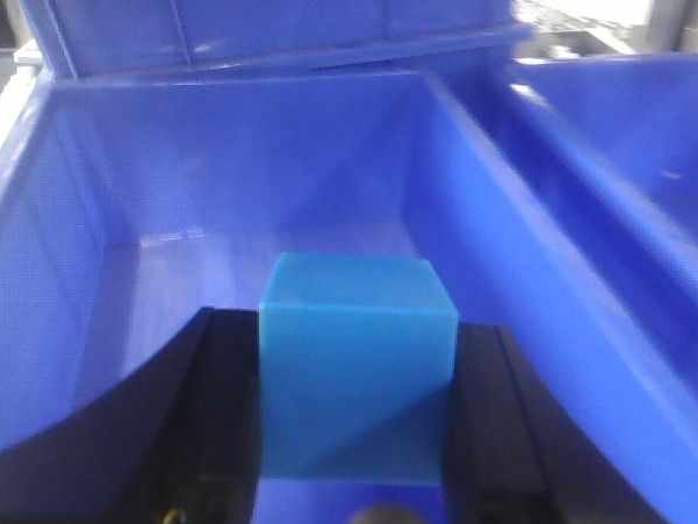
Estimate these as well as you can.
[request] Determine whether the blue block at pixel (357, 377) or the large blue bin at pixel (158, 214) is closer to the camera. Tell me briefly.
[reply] The blue block sits closer.
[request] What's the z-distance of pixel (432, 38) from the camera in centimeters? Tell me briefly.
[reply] It's 54.1 centimetres away.
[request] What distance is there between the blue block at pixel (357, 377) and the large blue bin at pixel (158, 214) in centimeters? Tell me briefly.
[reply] They're about 49.8 centimetres apart.
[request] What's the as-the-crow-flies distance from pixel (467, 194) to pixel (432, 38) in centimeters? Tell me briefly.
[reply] It's about 19.2 centimetres.
